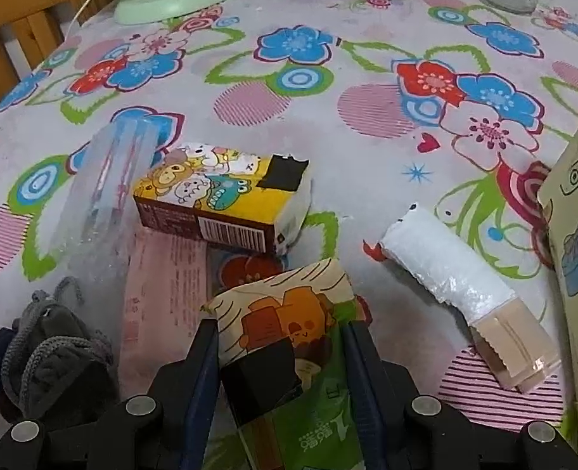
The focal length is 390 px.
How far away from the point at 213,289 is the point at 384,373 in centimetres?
9.4

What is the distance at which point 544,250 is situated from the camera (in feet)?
0.55

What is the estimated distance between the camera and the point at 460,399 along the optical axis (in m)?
0.13

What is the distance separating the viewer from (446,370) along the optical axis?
14.0cm

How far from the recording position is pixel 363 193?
19.9cm

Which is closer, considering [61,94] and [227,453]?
[227,453]

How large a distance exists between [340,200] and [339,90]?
0.10 m

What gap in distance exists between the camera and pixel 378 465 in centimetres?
6.9

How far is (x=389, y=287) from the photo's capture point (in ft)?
0.54

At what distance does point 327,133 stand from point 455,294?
0.13 meters

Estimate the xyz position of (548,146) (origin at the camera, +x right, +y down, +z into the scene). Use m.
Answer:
(0.174, -0.059, 0.215)

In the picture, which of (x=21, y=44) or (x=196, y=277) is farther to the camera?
(x=21, y=44)

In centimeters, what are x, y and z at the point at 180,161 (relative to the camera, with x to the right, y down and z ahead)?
(-5.4, -3.7, 18.8)

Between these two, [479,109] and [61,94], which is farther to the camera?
[61,94]

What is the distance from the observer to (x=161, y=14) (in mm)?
394

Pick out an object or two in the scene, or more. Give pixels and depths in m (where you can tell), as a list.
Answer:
- pink flat pack (165, 280): 0.164 m
- yellow cartoon tissue box (222, 198): 0.162 m
- clear plastic bag (109, 186)
- white wrapped roll (464, 287): 0.141 m
- flowered tablecloth (349, 66): 0.283 m

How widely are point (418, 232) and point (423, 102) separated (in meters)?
0.14

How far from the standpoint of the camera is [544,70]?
28.0 centimetres
